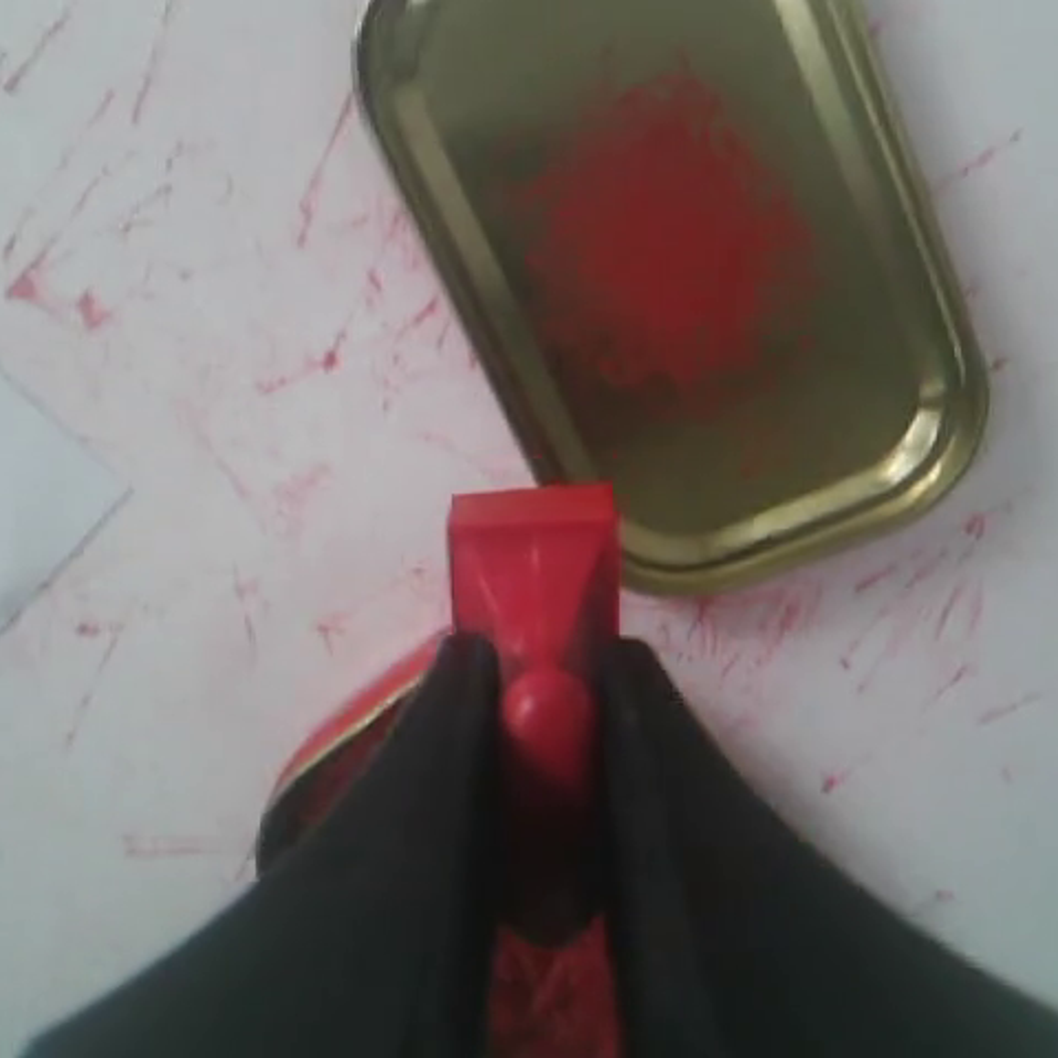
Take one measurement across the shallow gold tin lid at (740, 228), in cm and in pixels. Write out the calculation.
Physical span: about 8.5 cm
Endpoints: (467, 325), (911, 168)
Span in pixels = sqrt((911 - 467)^2 + (325 - 168)^2) = 471 px
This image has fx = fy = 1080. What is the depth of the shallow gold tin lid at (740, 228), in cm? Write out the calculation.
Depth = focal length * physical span / span in pixels = 1080 * 8.5 / 471 = 19.5 cm
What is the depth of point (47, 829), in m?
0.23
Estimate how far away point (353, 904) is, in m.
0.07
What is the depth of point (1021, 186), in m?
0.20
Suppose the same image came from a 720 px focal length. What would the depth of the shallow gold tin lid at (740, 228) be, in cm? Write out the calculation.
Depth = focal length * physical span / span in pixels = 720 * 8.5 / 471 = 13.0 cm
